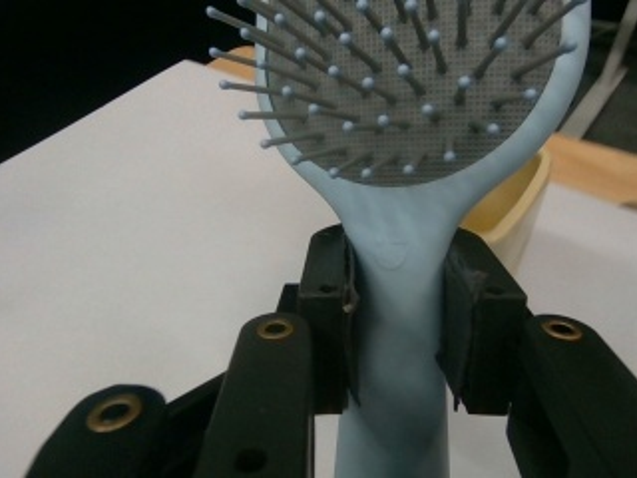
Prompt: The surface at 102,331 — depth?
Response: Estimated at 31.2cm.

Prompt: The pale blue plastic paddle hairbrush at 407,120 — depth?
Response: Estimated at 7.7cm.

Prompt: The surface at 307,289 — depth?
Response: Estimated at 7.2cm.

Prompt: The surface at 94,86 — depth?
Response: Estimated at 114.1cm.

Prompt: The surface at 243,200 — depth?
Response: Estimated at 38.3cm.

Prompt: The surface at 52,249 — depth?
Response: Estimated at 37.3cm.

